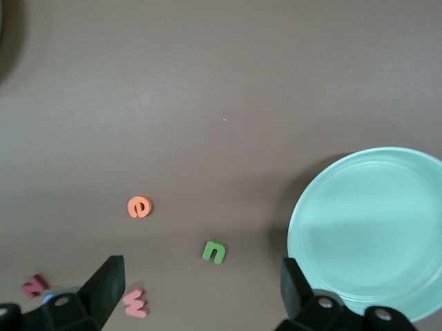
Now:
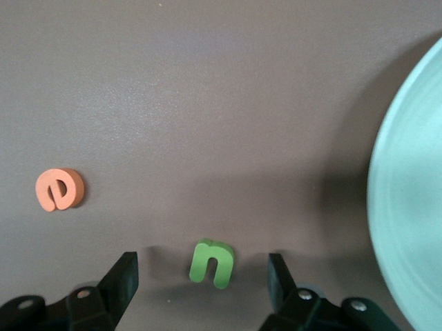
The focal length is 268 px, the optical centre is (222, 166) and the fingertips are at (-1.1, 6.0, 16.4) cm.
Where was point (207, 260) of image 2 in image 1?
[212, 250]
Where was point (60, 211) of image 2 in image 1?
[139, 218]
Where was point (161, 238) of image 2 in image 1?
[190, 236]
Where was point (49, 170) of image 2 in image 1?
[135, 197]
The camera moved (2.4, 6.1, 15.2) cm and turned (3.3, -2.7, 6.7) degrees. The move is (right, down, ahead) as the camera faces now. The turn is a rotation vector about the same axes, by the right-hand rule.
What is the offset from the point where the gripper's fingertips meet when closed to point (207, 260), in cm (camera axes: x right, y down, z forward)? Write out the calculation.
In image 1: (212, 250)
Lens distortion: small
Without the rotation = (212, 250) rotated by (-3.3, 2.7, -6.7) degrees = (236, 267)
Disparity in x = 236 - 207 = 29 px
Pixels from centre = 236 - 222 = 14 px
Depth = (focal length * move right - pixels from centre * move ahead) / disparity = (268 * 2.4 - 14 * 15.2) / 29 = (643.2 - 212.8) / 29 = 430.4 / 29 = 14.8 cm
Right of the camera = (x - centre x) * depth / focal length = (207 - 222) * 14.8 / 268 = -0.8 cm
Down from the camera = (y - centre y) * depth / focal length = (260 - 166) * 14.8 / 268 = 5.2 cm
From the fingertips = (right, down, depth) - fingertips = (-0.8, 5.2, 14.8) - (-1.1, 6.0, 16.4) = (0.3, -0.8, -1.6) cm
Is that point where the fingertips would close? yes
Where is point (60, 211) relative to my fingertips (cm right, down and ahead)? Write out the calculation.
In image 1: (139, 218)
Lens distortion: small
Without the rotation = (139, 218) rotated by (-3.3, 2.7, -6.7) degrees = (159, 242)
Disparity in x = 159 - 60 = 99 px
Pixels from centre = 159 - 222 = -63 px
Depth = (focal length * move right - pixels from centre * move ahead) / disparity = (268 * 2.4 - (-63) * 15.2) / 99 = (643.2 - (-957.6)) / 99 = 1600.8 / 99 = 16.2 cm
Right of the camera = (x - centre x) * depth / focal length = (60 - 222) * 16.2 / 268 = -9.8 cm
Down from the camera = (y - centre y) * depth / focal length = (211 - 166) * 16.2 / 268 = 2.7 cm
From the fingertips = (right, down, depth) - fingertips = (-9.8, 2.7, 16.2) - (-1.1, 6.0, 16.4) = (-8.7, -3.3, -0.2) cm
Is that point where the fingertips would close? no
